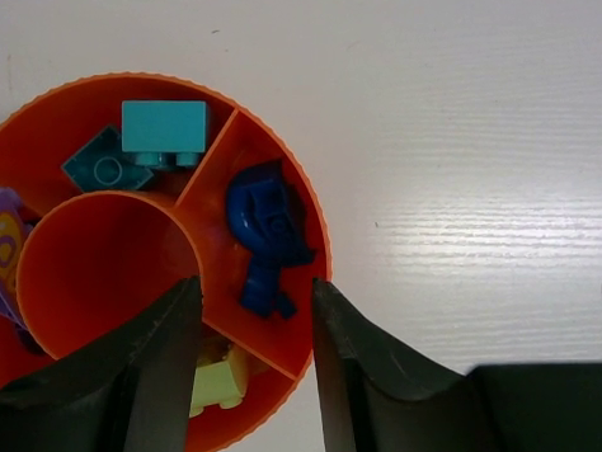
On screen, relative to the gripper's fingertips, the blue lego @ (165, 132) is higher.
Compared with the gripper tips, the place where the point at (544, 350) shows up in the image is lower.
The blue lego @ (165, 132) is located 7.2 centimetres from the end effector's fingertips.
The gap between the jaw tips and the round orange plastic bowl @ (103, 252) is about 10.0 centimetres.
